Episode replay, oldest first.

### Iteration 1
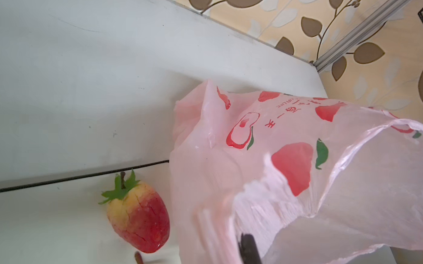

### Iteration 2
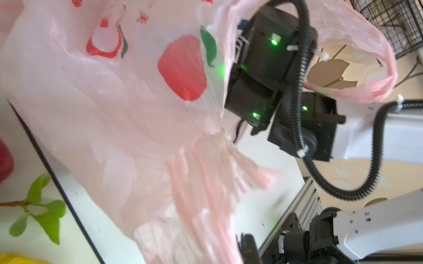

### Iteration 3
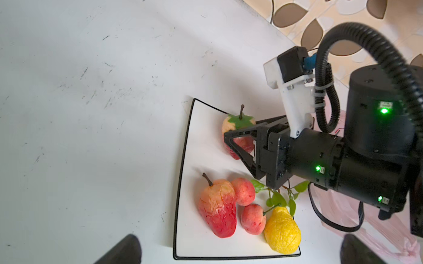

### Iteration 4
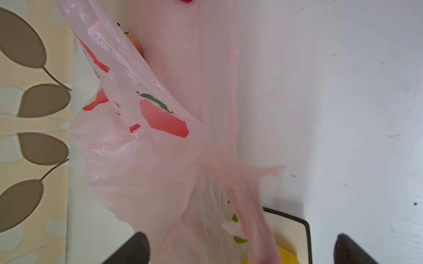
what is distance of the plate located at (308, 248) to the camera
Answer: 20.0 cm
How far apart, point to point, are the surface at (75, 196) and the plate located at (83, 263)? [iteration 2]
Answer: 6.6 cm
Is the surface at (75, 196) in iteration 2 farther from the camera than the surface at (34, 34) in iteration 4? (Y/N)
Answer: N
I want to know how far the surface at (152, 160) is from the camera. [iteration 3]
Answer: 29.8 cm
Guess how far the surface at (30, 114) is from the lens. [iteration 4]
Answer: 51.8 cm
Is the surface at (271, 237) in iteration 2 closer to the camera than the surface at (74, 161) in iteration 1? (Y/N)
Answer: N
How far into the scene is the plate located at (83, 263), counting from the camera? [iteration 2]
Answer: 21.7 cm
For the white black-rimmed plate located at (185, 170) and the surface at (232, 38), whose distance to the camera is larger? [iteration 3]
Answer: the surface at (232, 38)
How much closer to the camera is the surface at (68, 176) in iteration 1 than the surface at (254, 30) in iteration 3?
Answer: 28.2 cm
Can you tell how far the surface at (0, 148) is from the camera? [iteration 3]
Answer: 24.0 cm
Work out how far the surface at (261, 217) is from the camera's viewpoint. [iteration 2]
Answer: 43.6 cm
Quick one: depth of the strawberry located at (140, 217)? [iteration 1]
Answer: 22.0 cm
